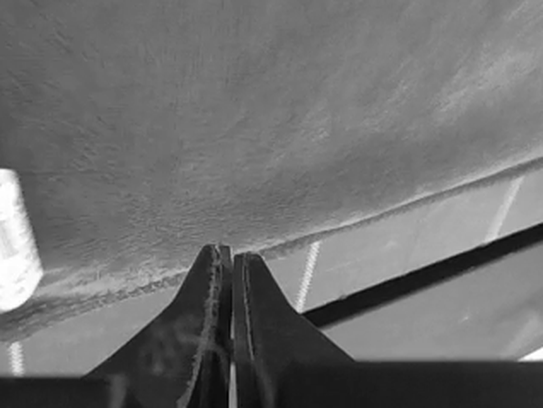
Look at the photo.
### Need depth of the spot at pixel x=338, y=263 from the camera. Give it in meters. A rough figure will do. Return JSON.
{"result_m": 0.25}

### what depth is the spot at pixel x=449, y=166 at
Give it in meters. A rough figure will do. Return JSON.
{"result_m": 0.24}

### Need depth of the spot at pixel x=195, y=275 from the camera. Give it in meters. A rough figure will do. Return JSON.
{"result_m": 0.12}

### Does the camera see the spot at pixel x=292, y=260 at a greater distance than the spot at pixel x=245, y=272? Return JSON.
{"result": true}

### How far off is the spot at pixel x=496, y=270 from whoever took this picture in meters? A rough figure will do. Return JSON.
{"result_m": 0.33}

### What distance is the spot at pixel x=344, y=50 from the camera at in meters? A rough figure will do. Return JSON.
{"result_m": 0.18}

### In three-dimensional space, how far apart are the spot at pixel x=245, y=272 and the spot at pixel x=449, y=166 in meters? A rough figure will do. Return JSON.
{"result_m": 0.13}

